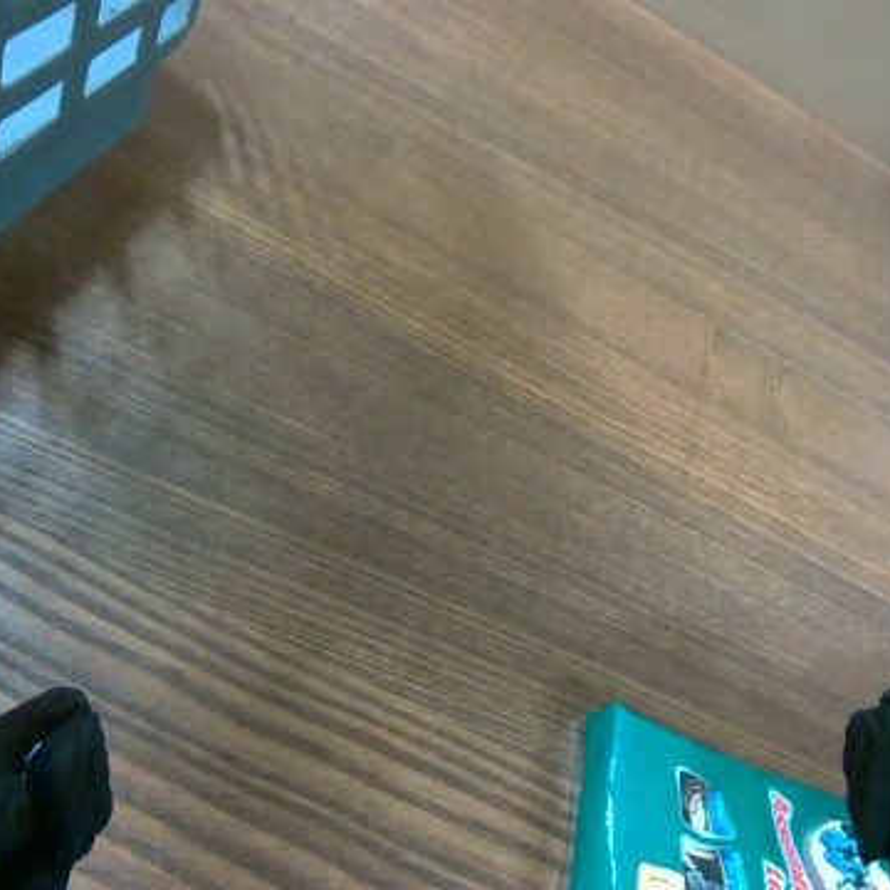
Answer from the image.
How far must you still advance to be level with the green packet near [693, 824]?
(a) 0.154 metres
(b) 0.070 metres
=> (b) 0.070 metres
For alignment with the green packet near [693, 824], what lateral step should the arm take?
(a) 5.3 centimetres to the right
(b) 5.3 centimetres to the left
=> (a) 5.3 centimetres to the right
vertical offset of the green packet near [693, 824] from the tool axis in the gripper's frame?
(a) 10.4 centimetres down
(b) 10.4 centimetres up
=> (a) 10.4 centimetres down
